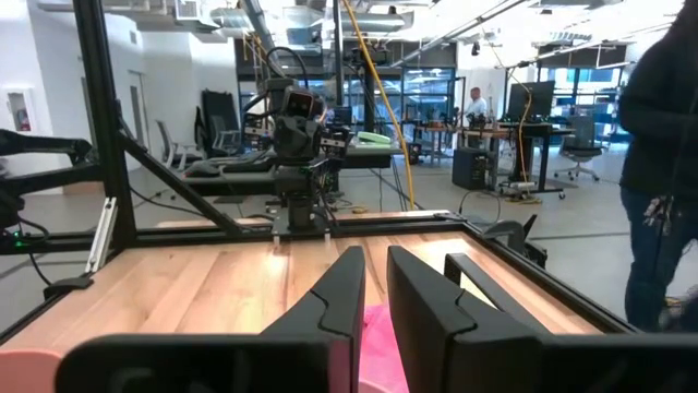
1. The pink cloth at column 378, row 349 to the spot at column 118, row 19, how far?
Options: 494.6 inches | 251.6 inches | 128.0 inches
251.6 inches
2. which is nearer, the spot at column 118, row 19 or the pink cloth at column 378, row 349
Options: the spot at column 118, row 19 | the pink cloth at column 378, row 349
the pink cloth at column 378, row 349
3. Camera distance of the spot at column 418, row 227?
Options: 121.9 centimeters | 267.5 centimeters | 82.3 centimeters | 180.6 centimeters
82.3 centimeters
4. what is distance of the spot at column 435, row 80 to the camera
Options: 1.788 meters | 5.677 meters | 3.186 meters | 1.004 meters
5.677 meters
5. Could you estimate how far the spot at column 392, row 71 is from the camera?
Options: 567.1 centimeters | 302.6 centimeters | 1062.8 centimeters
567.1 centimeters
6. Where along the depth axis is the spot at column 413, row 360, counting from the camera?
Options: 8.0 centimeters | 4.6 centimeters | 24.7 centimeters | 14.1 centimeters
8.0 centimeters
